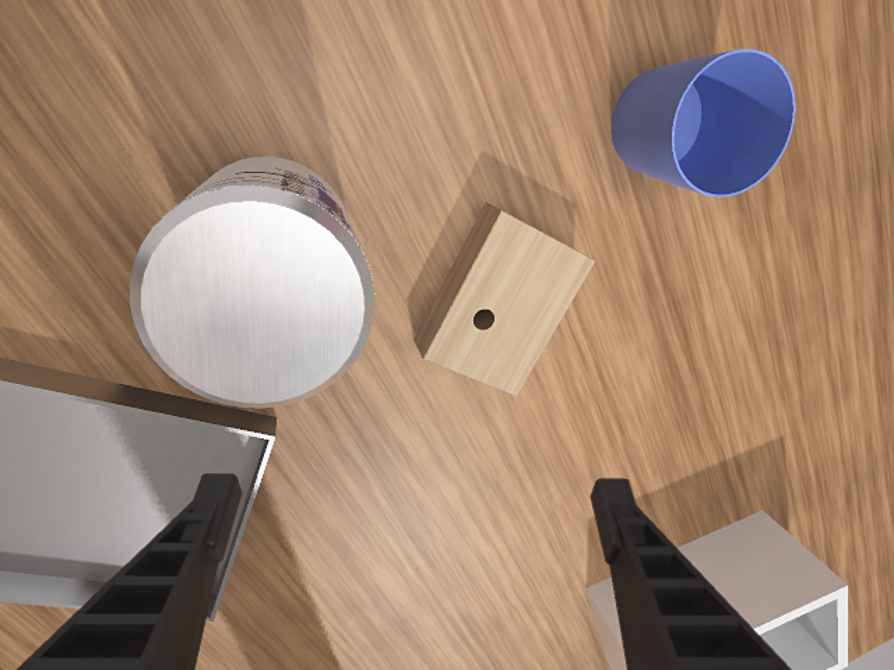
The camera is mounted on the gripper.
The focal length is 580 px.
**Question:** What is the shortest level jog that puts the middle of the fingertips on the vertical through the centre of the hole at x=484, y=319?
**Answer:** 63 mm

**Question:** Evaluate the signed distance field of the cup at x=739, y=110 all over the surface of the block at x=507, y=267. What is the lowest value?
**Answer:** 49 mm

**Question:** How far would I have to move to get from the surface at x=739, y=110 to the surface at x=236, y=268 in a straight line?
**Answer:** 248 mm

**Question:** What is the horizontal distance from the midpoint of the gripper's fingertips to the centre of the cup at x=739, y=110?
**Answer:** 178 mm

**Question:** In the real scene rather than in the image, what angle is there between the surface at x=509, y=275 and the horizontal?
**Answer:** 0 degrees

